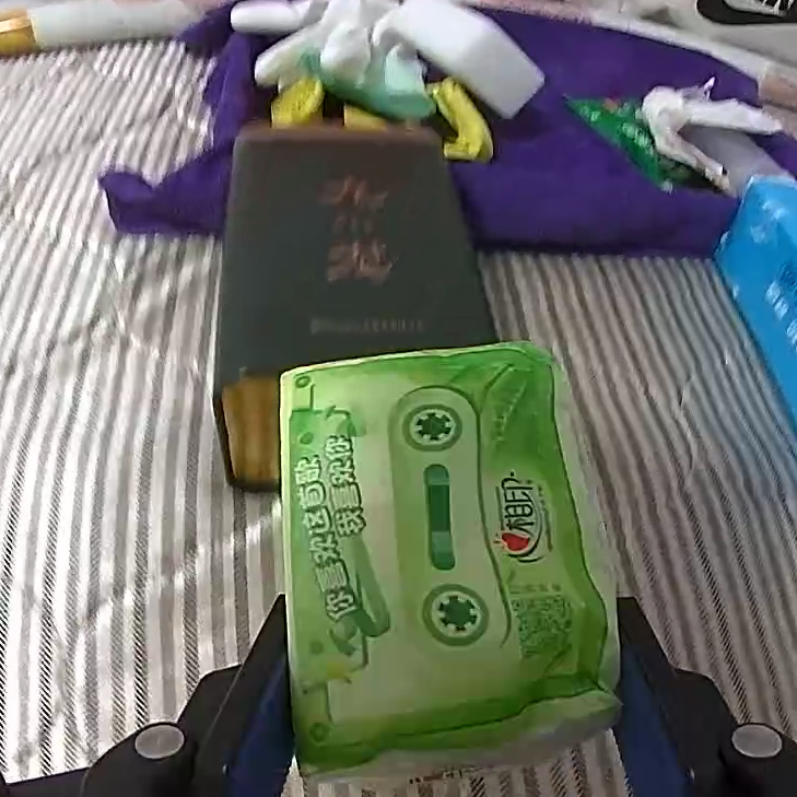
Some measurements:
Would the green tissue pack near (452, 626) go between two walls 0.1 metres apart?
yes
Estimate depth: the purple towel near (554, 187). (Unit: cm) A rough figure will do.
I'd say 27 centimetres.
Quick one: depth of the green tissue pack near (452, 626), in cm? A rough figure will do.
It's roughly 10 centimetres from the lens.
